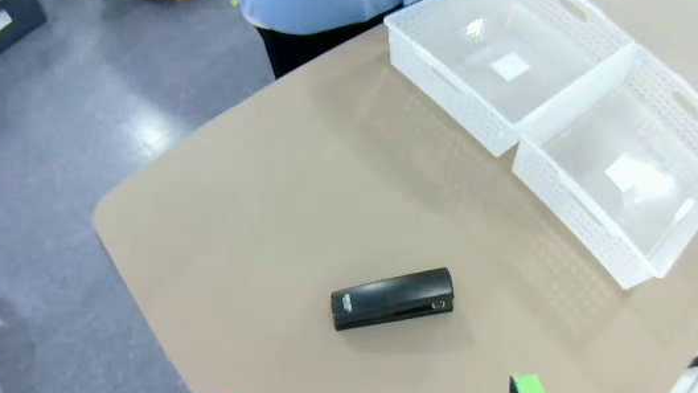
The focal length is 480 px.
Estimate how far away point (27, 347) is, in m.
1.40
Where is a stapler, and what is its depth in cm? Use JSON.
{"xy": [391, 299], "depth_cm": 43.5}
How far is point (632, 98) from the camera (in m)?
0.58
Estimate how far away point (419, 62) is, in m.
0.53
